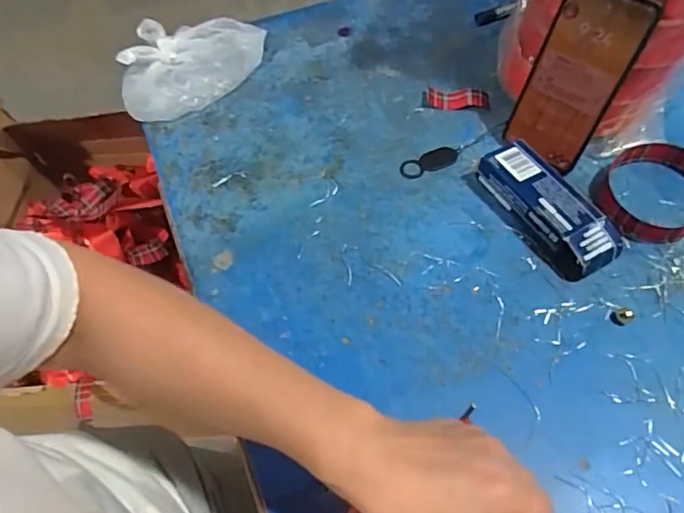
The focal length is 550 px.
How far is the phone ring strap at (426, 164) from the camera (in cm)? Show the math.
Opposite edges: (399, 173), (460, 149)
Physical span ≈ 6.6 cm
Span in pixels = √((460 − 399)² + (173 − 149)²) = 66 px
Distance from the camera = focal length × physical span / span in pixels = 550 × 6.6 / 66 = 55.0 cm
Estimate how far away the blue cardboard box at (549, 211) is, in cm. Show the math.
Opposite edges: (490, 152), (604, 266)
Physical span ≈ 14.7 cm
Span in pixels = √((604 − 490)² + (266 − 152)²) = 161 px
Distance from the camera = focal length × physical span / span in pixels = 550 × 14.7 / 161 = 50.2 cm
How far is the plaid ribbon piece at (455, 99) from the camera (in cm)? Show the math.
Opposite edges: (422, 98), (489, 101)
Physical span ≈ 7.2 cm
Span in pixels = √((489 − 422)² + (101 − 98)²) = 67 px
Distance from the camera = focal length × physical span / span in pixels = 550 × 7.2 / 67 = 59.1 cm
